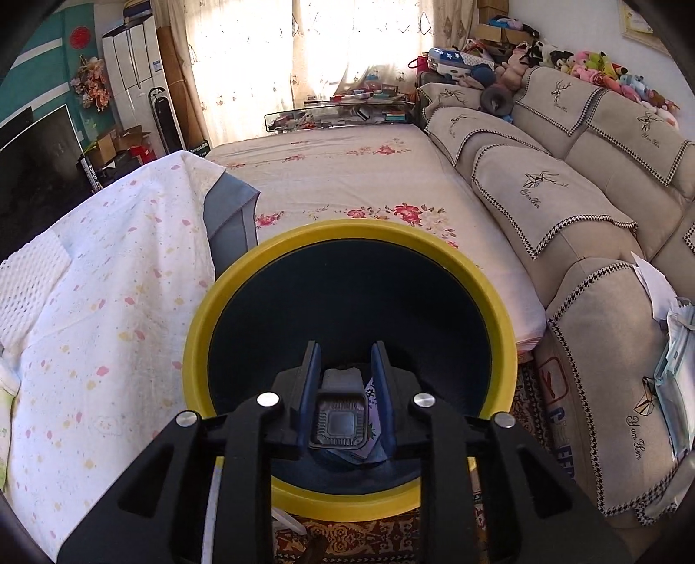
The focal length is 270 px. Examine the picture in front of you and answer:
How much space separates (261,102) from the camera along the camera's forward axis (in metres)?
2.03

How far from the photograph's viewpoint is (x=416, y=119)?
73.16 inches

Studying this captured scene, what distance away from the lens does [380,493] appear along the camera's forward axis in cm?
10.7

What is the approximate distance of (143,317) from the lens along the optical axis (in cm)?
15.5

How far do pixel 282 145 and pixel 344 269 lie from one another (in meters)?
1.85

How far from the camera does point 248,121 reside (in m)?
2.14

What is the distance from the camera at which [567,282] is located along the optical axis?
537mm

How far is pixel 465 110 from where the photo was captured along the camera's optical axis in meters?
1.23

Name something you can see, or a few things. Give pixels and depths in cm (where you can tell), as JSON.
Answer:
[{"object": "dark plastic tray", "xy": [343, 423]}, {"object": "yellow-rimmed bin", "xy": [348, 228], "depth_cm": 23.9}, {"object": "sofa", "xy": [587, 195]}]

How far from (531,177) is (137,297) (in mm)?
1051

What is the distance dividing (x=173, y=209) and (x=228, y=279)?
11.7 cm

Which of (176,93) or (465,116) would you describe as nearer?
(465,116)

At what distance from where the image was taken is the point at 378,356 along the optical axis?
10.7 centimetres

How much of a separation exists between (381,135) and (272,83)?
1.26 m

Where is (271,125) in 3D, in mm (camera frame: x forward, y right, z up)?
(2024, -655, 1419)

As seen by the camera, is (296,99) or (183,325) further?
(296,99)

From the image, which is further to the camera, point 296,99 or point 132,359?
point 296,99

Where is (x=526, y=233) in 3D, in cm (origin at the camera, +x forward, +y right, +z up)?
(70.8, 58.7, 16.3)
